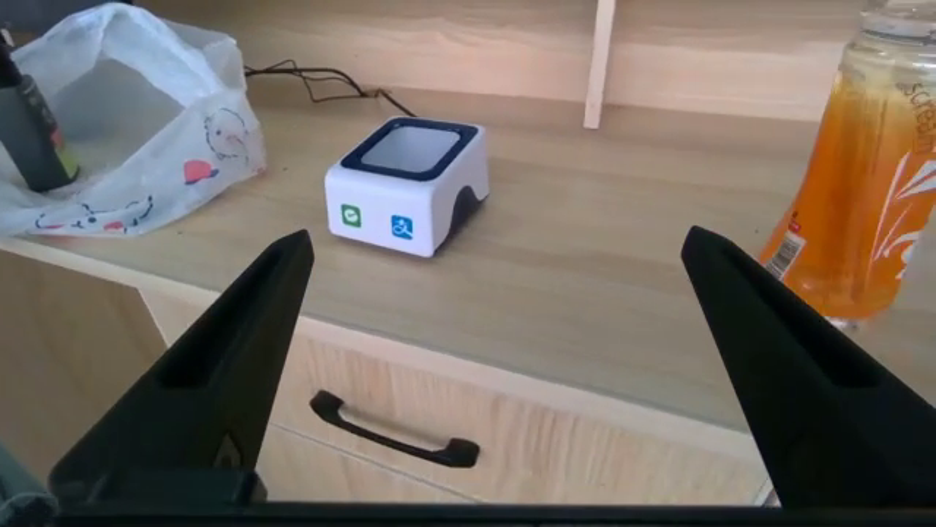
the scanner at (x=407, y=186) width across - 13.6 cm
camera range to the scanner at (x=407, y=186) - 33.7 cm
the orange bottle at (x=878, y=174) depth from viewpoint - 22.7 cm
